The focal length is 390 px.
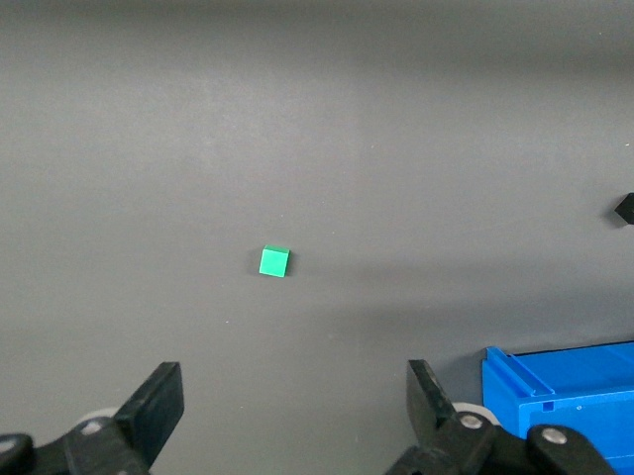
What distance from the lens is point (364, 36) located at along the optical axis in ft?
1.75

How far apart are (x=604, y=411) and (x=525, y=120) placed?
48.8 cm

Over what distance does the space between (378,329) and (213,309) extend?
0.26 m

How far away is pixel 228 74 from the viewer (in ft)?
1.77

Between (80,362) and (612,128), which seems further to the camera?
(80,362)

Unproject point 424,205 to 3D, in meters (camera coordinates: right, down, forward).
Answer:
(0.155, -0.054, 0.572)

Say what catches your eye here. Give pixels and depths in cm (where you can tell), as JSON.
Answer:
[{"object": "green cube", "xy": [274, 262], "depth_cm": 56.0}, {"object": "black cube", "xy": [624, 208]}]

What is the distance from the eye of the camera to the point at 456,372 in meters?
0.61

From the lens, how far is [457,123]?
0.56 metres

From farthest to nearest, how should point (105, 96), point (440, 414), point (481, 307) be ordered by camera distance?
1. point (481, 307)
2. point (105, 96)
3. point (440, 414)

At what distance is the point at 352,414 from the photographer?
2.031ft

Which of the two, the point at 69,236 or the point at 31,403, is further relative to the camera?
the point at 31,403

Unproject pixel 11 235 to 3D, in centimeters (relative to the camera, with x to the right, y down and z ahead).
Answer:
(-45.8, -1.0, 56.5)

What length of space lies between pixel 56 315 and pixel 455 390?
2.086ft

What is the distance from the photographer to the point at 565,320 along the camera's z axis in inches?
23.71

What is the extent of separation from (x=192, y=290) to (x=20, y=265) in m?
0.26

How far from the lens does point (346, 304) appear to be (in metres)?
0.59

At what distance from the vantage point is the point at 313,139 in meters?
0.55
